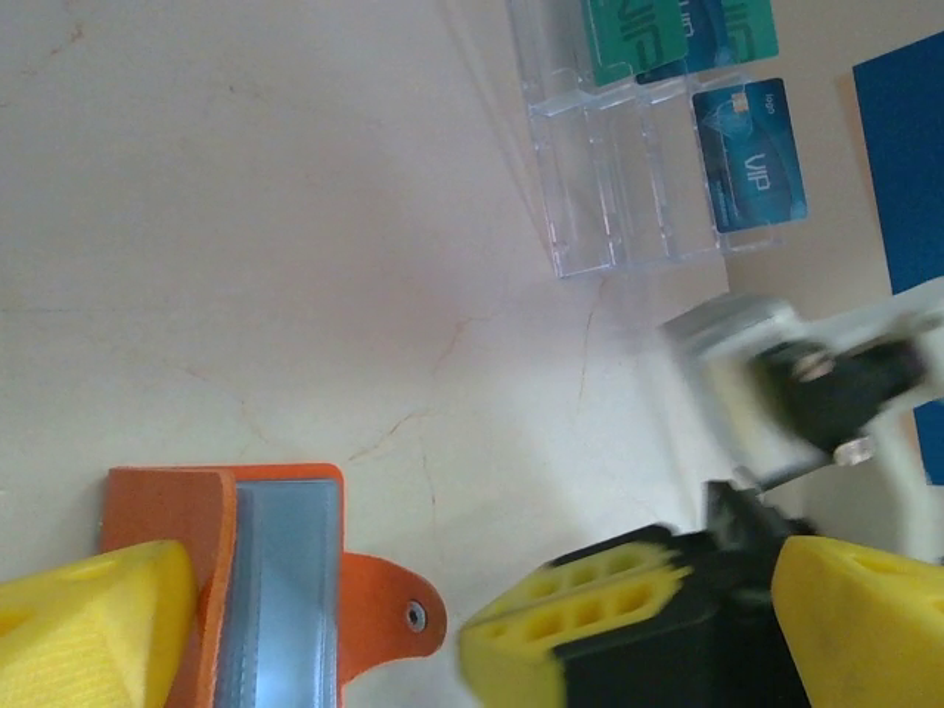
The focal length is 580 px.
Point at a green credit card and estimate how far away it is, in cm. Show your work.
Pixel: (634, 36)
Endpoints: (589, 43), (684, 26)
Span in the image = sqrt((684 - 589)**2 + (43 - 26)**2) = 97 px
Actual span ~ 5.4 cm
Distance from the camera = focal length * actual span / span in the image = 580 * 5.4 / 97 = 32.3 cm
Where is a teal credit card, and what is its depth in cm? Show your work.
Pixel: (745, 129)
Endpoints: (737, 86), (763, 224)
Span in the image = sqrt((763 - 737)**2 + (224 - 86)**2) = 140 px
Actual span ~ 8.3 cm
Distance from the camera = focal length * actual span / span in the image = 580 * 8.3 / 140 = 34.4 cm
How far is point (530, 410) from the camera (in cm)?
29.2
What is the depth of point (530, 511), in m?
0.280
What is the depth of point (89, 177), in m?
0.154
